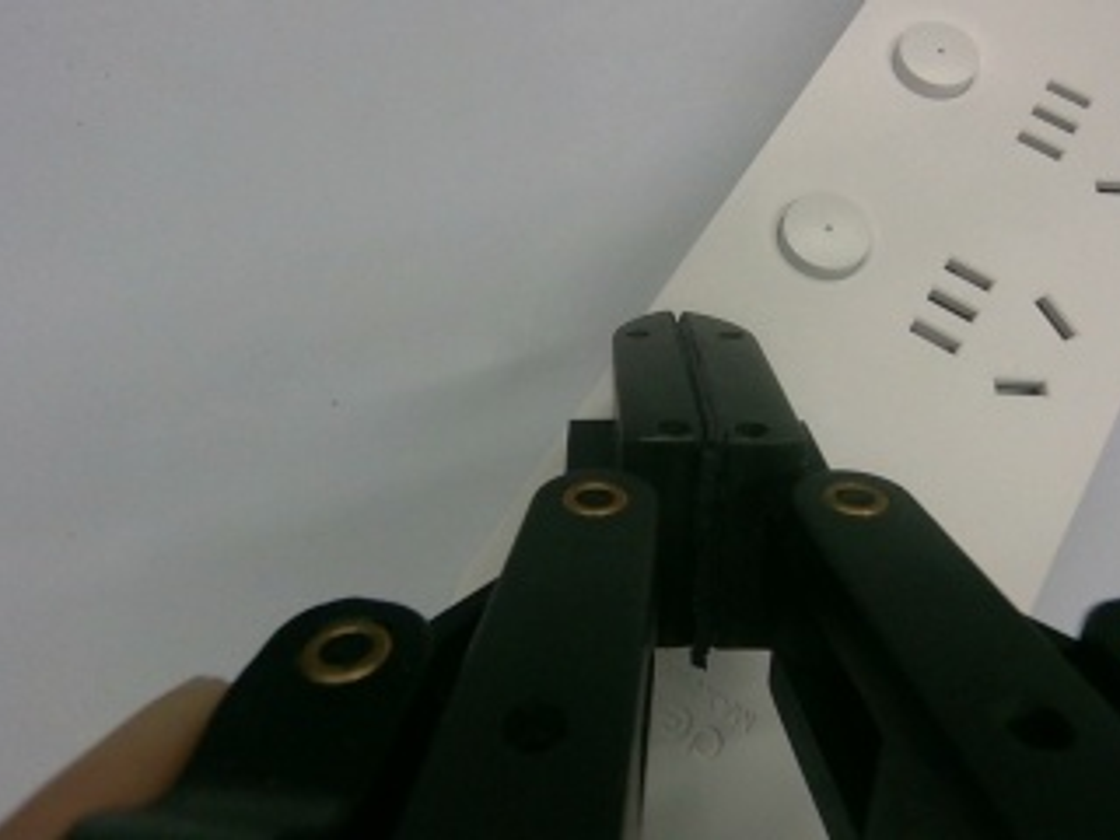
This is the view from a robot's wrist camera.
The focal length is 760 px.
> What's the depth to the round button at (827, 236) in cm? Format: JSON
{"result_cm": 12.2}
> Any idea how wide the round button at (827, 236) is in cm? Format: JSON
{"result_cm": 1.5}
